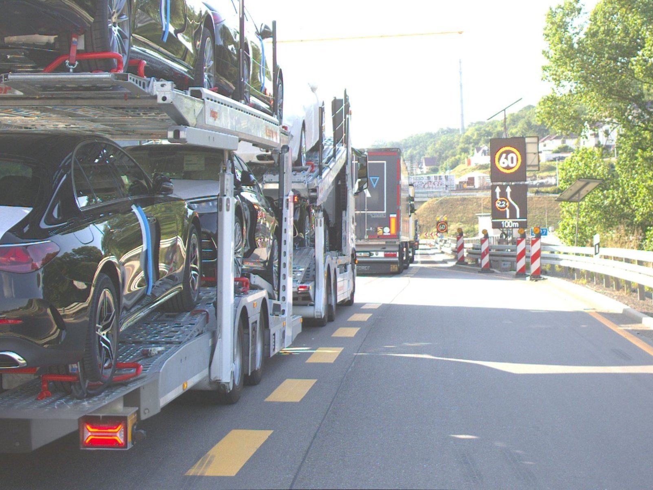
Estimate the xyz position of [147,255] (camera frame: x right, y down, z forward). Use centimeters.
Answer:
(-115, 7, 898)

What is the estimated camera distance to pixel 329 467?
28.1ft

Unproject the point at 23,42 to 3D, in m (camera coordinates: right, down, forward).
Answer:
(-1.67, -1.11, 7.73)

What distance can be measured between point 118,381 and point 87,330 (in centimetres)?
89

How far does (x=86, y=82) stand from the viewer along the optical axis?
7.35 meters

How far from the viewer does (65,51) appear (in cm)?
748

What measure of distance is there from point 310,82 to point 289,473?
1241cm

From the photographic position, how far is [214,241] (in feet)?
39.1

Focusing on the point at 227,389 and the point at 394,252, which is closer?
the point at 227,389

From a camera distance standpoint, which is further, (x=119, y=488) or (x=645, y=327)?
(x=645, y=327)

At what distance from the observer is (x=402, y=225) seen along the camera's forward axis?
4380 centimetres

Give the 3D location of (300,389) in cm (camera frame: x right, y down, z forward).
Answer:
(-23, 129, 1258)

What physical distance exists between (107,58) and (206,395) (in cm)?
360

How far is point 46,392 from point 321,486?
1.65 m

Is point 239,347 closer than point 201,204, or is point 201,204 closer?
point 239,347

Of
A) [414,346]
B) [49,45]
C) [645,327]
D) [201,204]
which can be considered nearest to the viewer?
[49,45]

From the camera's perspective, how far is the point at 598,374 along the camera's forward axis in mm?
13864

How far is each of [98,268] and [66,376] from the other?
0.65m

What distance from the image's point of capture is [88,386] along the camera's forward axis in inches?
295

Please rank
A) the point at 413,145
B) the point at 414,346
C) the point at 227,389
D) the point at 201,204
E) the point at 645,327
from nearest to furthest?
1. the point at 227,389
2. the point at 201,204
3. the point at 414,346
4. the point at 645,327
5. the point at 413,145

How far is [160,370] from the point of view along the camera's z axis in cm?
869

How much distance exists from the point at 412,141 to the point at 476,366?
97.9 feet

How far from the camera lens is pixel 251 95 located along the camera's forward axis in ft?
43.8
